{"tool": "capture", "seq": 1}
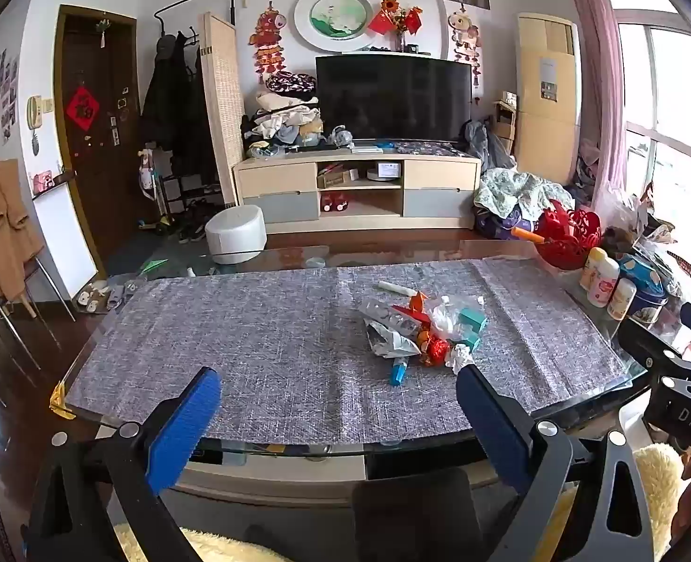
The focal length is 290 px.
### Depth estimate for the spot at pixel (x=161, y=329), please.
Approx. 0.48 m.

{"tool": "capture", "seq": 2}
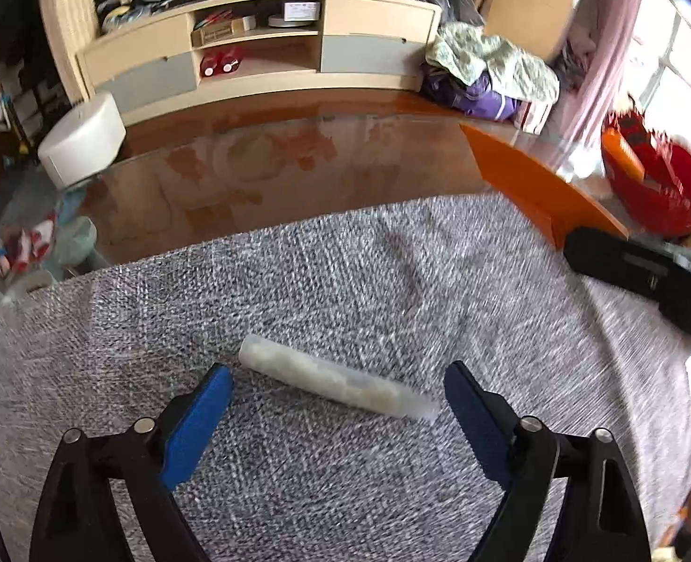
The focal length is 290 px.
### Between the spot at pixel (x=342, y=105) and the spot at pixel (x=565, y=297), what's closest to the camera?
The spot at pixel (x=565, y=297).

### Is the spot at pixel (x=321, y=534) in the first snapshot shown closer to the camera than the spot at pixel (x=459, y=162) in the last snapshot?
No.

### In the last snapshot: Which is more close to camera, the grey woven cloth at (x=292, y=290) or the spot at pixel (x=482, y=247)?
The grey woven cloth at (x=292, y=290).

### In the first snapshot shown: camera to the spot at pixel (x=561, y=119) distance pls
Approx. 1.32 m.

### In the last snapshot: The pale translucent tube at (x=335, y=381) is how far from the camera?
Approx. 0.12 m.

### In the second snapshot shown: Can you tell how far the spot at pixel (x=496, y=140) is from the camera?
Approx. 0.09 m.

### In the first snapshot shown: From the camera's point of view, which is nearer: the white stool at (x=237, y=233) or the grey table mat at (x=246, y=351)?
The grey table mat.

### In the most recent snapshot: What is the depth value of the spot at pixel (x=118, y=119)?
Approx. 0.69 m.

